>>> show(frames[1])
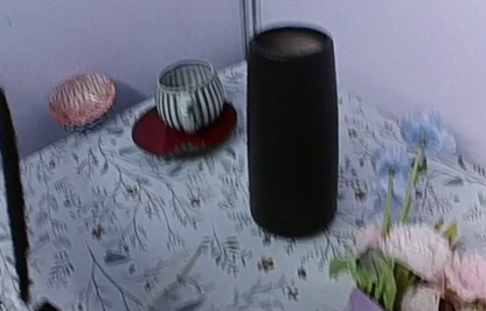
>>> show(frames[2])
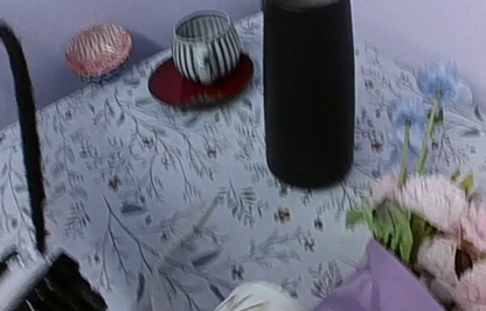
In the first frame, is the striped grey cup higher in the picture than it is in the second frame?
no

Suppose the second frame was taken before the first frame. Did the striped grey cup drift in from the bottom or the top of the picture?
the top

